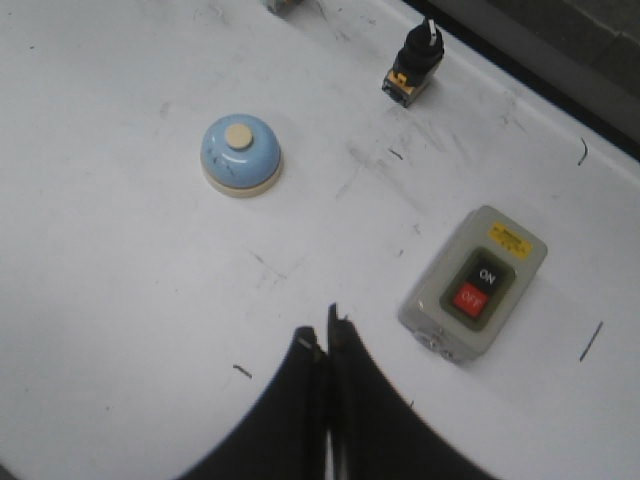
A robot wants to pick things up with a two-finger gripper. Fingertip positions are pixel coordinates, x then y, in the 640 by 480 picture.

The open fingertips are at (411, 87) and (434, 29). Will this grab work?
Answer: Yes

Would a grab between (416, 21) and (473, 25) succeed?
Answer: No

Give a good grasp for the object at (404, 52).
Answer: [[384, 34], [448, 81]]

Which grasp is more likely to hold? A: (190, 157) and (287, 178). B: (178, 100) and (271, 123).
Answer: A

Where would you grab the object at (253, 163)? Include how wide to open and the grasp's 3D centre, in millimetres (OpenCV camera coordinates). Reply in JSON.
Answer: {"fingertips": [[187, 163], [293, 156]], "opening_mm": 81, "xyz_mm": [-58, -53, 378]}

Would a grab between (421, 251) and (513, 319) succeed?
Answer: Yes

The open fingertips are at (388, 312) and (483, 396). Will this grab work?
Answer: No

